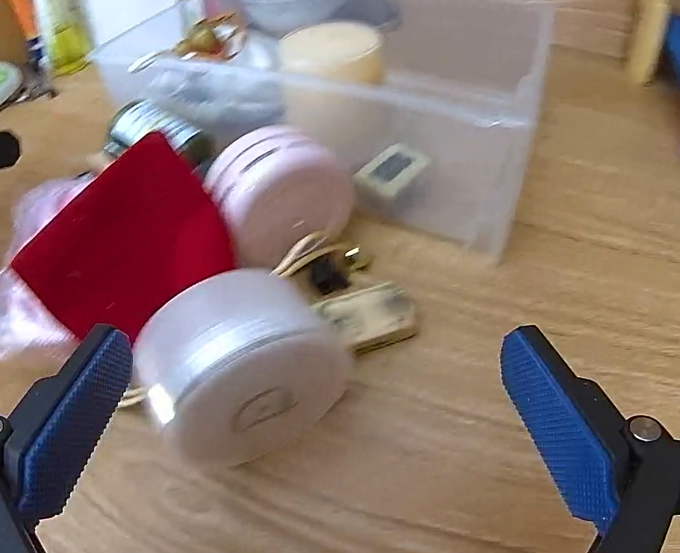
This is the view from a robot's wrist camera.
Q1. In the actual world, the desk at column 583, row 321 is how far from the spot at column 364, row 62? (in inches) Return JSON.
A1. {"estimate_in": 6.3}

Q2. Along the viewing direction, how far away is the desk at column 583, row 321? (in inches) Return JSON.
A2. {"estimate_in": 7.2}

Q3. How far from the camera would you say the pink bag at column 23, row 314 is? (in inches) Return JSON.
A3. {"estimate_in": 6.2}

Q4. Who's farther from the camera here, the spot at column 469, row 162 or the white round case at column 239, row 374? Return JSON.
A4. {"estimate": "spot at column 469, row 162"}

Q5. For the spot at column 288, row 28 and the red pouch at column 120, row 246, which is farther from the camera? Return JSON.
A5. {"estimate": "spot at column 288, row 28"}

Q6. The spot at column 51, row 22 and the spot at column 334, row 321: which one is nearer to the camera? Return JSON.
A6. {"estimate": "spot at column 334, row 321"}

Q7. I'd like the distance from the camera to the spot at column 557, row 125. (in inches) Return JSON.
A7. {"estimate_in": 10.9}

